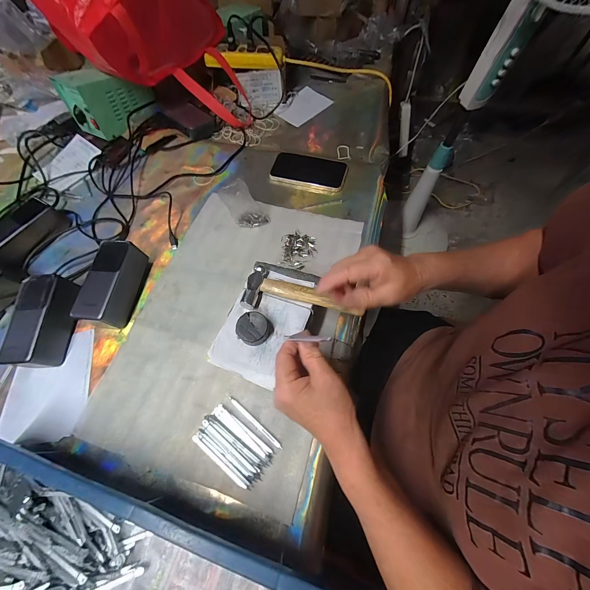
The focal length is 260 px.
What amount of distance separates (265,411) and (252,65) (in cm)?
70.3

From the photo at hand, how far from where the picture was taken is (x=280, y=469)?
318mm

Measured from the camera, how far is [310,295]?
0.337m

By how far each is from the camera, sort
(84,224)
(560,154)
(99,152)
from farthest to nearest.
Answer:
1. (560,154)
2. (99,152)
3. (84,224)

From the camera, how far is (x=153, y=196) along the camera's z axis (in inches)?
20.38

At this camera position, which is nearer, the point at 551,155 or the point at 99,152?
the point at 99,152

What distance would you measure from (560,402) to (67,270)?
0.635 metres

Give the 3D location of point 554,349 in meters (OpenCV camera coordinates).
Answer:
(0.190, 0.040, 0.193)

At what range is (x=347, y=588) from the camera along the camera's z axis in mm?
468

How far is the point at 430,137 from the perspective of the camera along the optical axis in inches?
47.30

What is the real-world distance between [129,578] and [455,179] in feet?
4.876

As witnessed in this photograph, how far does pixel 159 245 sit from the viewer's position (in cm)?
47.2

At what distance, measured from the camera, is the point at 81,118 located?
53.3 cm

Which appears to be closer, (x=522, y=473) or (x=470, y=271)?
(x=522, y=473)

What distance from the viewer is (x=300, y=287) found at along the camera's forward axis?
0.342 metres

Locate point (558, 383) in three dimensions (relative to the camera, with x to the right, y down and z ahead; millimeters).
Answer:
(178, 60, 178)

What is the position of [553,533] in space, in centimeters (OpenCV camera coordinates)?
(14.8, 13.7, 15.1)

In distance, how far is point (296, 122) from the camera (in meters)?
0.621

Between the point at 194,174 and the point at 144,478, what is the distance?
20.33 inches

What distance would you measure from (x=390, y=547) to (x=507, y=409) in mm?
144

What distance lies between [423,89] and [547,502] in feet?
4.950

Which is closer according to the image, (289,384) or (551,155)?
(289,384)

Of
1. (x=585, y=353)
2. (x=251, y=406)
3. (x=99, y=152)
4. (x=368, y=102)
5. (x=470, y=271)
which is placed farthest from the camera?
(x=368, y=102)
